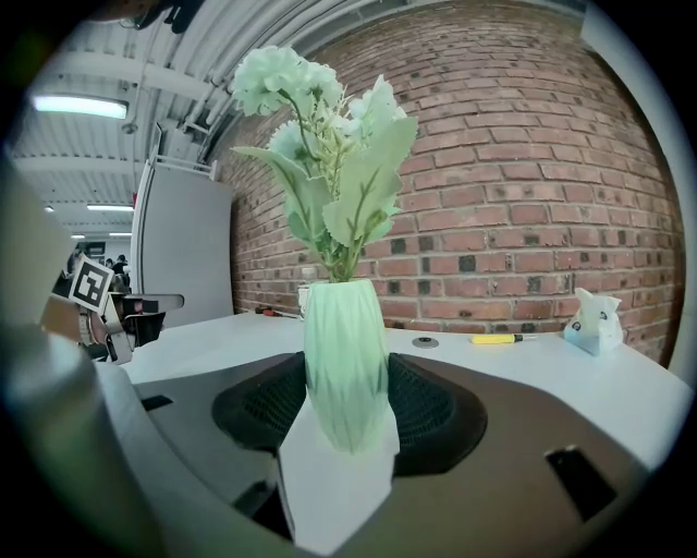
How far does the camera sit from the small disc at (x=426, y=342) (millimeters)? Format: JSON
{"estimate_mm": 325}
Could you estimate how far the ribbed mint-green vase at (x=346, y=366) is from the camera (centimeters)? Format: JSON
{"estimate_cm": 8.0}
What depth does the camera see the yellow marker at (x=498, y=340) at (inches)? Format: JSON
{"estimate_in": 10.0}
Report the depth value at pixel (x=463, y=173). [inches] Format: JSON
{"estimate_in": 13.2}
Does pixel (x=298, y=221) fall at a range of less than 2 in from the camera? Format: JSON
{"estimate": false}
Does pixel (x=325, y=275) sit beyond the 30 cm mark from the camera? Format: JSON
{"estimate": true}
